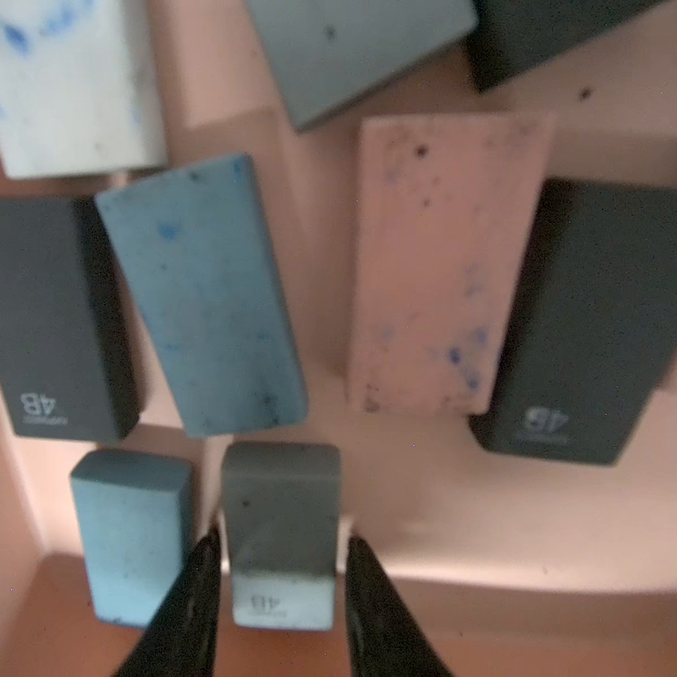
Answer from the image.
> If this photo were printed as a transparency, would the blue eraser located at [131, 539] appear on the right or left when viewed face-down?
Right.
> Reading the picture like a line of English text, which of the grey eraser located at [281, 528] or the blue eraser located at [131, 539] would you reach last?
The grey eraser.
